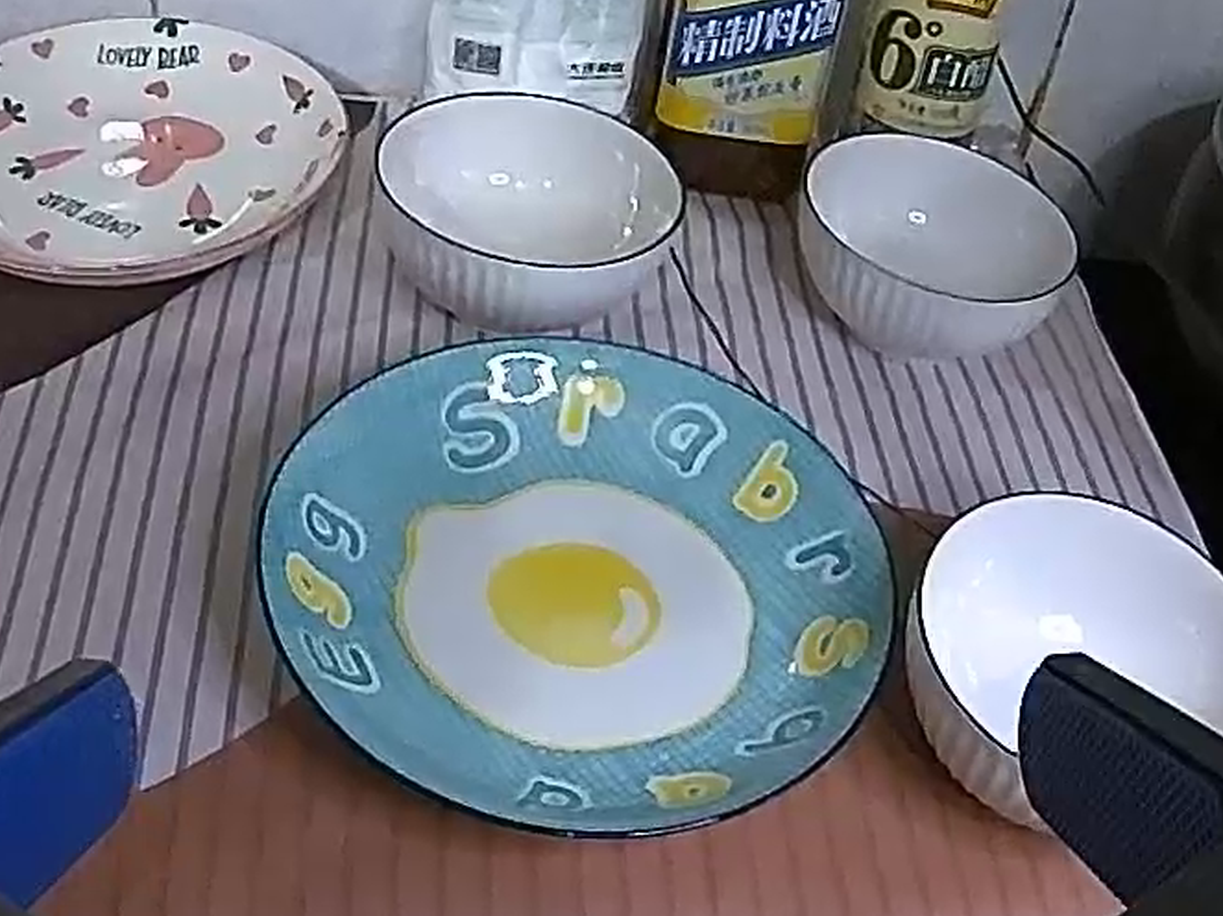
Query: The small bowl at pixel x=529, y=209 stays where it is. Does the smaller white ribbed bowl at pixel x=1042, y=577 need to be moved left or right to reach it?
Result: Left
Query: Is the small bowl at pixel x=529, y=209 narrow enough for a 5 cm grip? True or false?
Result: False
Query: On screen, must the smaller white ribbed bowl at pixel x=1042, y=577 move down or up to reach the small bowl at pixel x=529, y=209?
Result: Up
